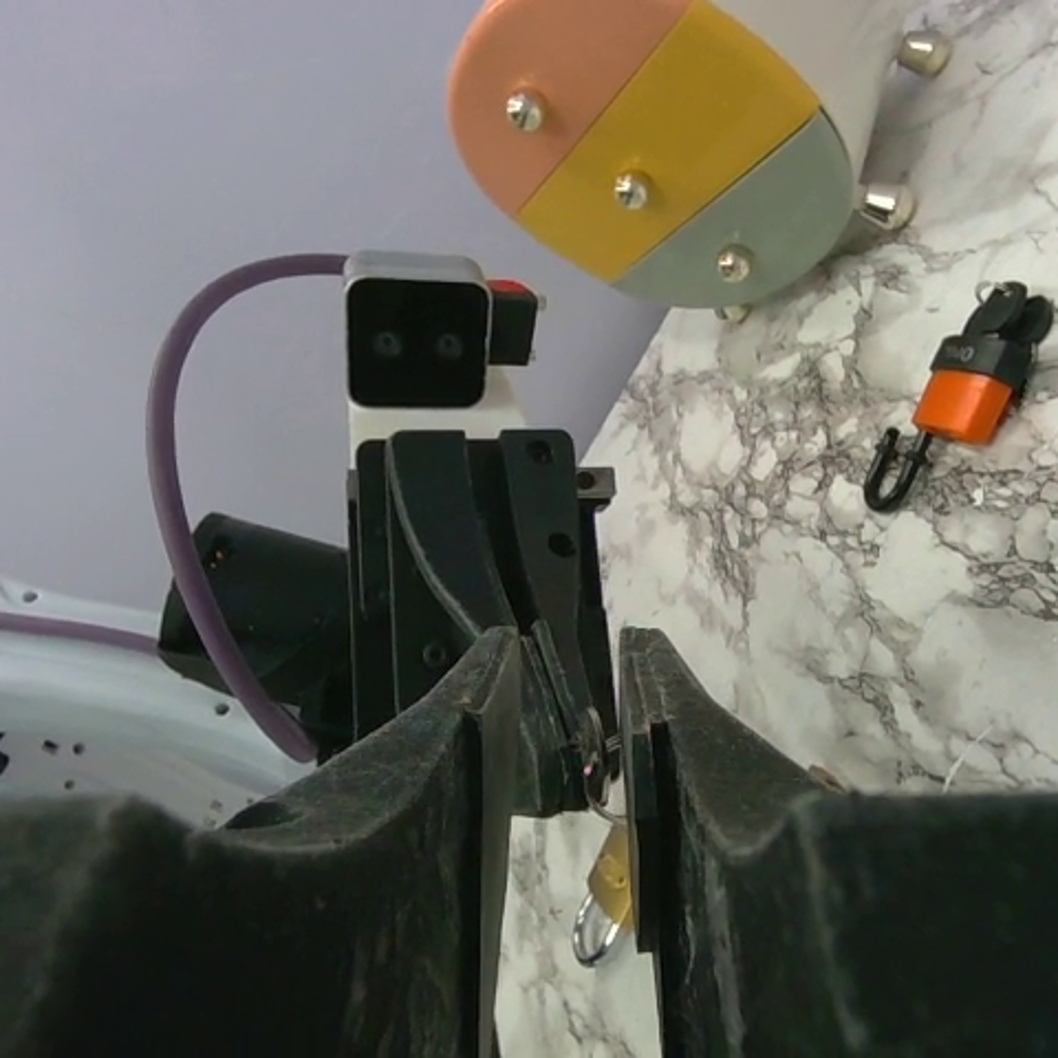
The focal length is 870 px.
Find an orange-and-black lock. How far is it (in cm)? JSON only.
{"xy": [981, 369], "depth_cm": 35.6}
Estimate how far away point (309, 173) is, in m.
0.700
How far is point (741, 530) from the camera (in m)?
0.508
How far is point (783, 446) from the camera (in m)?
0.508
